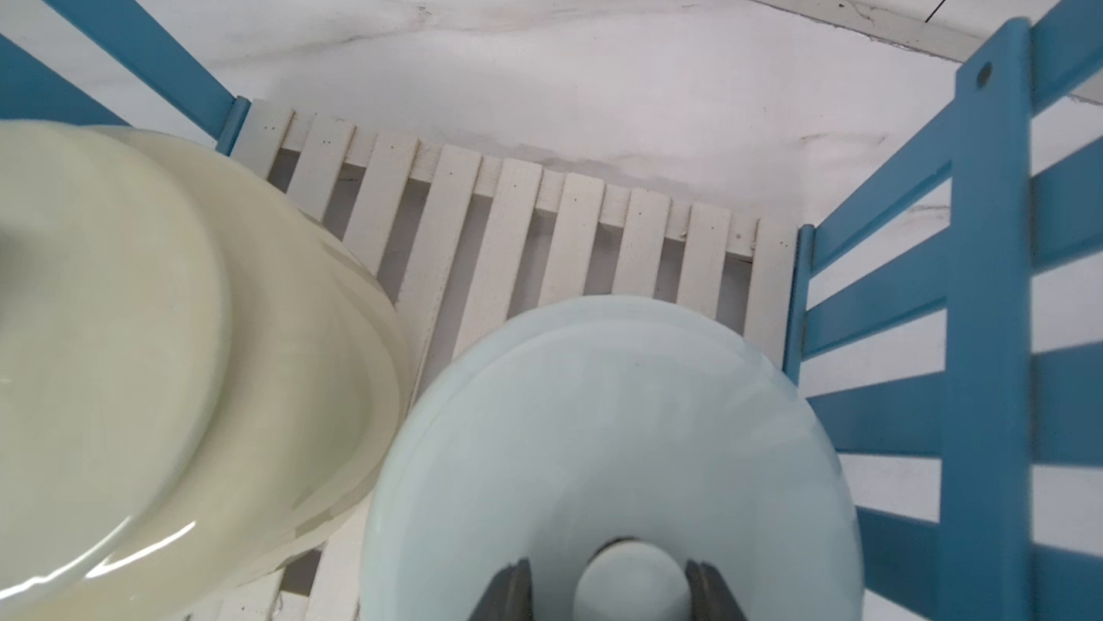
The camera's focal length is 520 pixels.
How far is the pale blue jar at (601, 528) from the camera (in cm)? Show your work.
Physical size ≈ 10.3 cm
Edges: (367, 528), (857, 528)
Size in pixels = 857 - 367 = 490 px
Depth = focal length * physical size / size in pixels = 520 * 10.3 / 490 = 10.9 cm
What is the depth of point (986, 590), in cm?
10.4
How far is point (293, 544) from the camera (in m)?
0.161
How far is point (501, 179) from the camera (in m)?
0.251
